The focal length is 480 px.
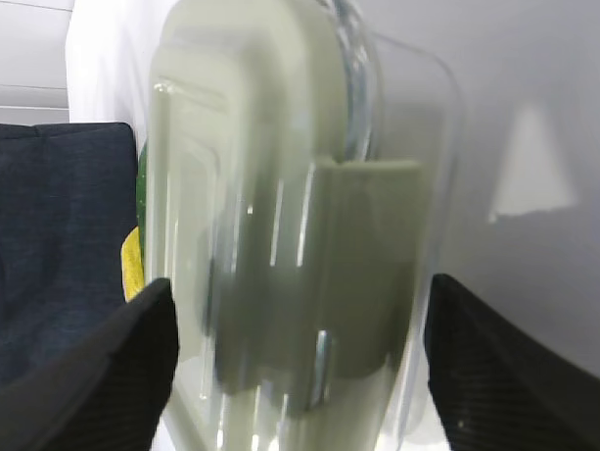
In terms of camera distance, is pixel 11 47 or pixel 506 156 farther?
pixel 11 47

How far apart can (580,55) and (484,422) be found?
73 mm

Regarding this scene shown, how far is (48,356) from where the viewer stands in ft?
1.236

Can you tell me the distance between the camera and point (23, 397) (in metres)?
0.072

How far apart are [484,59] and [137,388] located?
106 millimetres

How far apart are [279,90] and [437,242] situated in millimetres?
64

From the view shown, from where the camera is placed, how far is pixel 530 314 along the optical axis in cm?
11.0

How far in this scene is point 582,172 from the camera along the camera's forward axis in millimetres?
97

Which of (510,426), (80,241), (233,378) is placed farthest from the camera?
(80,241)

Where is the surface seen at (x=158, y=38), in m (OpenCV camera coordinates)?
(-0.103, -0.136, 0.348)

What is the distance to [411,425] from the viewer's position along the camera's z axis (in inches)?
5.81

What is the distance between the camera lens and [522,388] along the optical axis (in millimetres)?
75

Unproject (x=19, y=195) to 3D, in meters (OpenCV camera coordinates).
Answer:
(-0.211, -0.023, 0.364)

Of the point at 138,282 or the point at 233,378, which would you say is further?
the point at 138,282

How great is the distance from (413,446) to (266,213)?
3.71 inches

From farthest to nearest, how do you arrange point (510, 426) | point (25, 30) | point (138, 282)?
point (25, 30), point (138, 282), point (510, 426)

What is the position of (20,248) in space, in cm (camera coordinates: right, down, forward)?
(-20.1, 1.6, 35.0)

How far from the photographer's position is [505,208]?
113 mm

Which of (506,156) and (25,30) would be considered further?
(25,30)

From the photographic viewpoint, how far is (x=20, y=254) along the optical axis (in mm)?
349

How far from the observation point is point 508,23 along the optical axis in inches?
4.23

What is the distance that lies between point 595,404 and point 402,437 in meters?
0.092

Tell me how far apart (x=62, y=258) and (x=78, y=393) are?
33.6cm
